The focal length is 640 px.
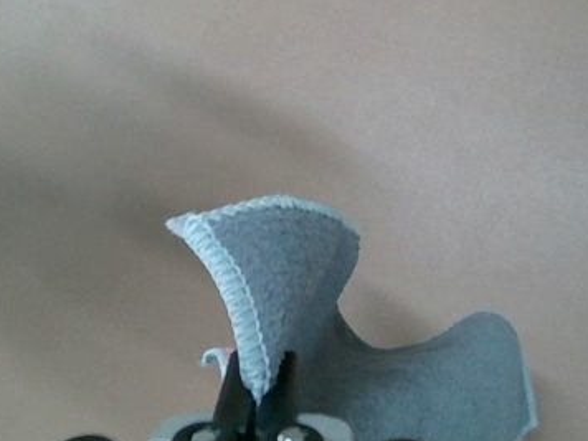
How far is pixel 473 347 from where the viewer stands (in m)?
0.404

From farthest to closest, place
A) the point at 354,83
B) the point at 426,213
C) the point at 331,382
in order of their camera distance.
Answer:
the point at 354,83
the point at 426,213
the point at 331,382

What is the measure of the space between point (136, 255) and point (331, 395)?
0.397m

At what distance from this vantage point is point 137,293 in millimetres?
568

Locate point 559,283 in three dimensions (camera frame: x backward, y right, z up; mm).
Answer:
(-454, 188, -44)

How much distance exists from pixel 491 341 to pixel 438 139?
0.519 ft

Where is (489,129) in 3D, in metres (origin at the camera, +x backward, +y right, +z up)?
(-0.486, 0.151, 0.070)

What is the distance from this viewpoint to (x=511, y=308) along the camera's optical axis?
1.518ft

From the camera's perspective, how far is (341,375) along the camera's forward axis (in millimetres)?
215

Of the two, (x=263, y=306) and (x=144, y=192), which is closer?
(x=263, y=306)

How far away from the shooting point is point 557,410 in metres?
0.444

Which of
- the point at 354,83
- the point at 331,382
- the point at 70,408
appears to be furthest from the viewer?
the point at 70,408

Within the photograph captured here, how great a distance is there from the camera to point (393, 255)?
497 millimetres

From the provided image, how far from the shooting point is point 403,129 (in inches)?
20.03

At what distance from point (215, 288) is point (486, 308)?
219 mm

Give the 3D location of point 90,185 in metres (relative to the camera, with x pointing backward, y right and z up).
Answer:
(-0.603, -0.191, 0.033)

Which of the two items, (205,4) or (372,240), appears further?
(205,4)

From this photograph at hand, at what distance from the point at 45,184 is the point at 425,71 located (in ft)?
1.229

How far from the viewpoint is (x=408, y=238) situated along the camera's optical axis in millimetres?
495

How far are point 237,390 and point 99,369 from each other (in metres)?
0.462

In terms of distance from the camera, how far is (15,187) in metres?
0.633

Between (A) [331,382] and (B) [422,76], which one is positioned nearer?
(A) [331,382]

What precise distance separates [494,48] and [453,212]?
0.443 feet
